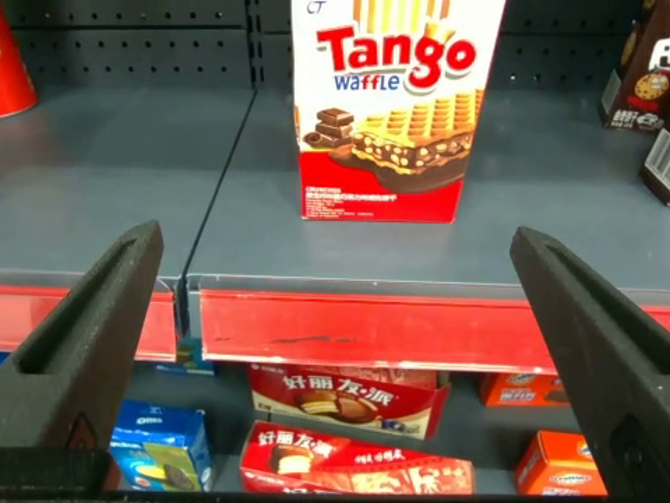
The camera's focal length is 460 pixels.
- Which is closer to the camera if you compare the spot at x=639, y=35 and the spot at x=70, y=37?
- The spot at x=639, y=35.
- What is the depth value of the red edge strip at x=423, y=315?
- ~25.2cm.
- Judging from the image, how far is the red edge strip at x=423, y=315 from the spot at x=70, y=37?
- ~47.3cm.
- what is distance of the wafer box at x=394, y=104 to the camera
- ~25.1cm.
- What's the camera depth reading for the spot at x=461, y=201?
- ~32.1cm.
